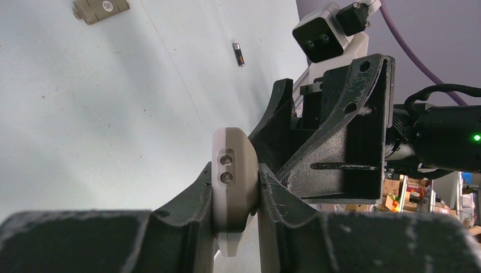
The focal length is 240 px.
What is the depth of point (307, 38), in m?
0.228
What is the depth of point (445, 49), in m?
0.562
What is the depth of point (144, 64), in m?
0.312
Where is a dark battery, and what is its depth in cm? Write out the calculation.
Location: (239, 58)
Endpoints: (235, 43), (242, 66)
Span in the image = sqrt((242 - 235)^2 + (66 - 43)^2) = 24 px
Actual span ≈ 4.2 cm
Distance from the camera = focal length * actual span / span in the image = 240 * 4.2 / 24 = 42.0 cm
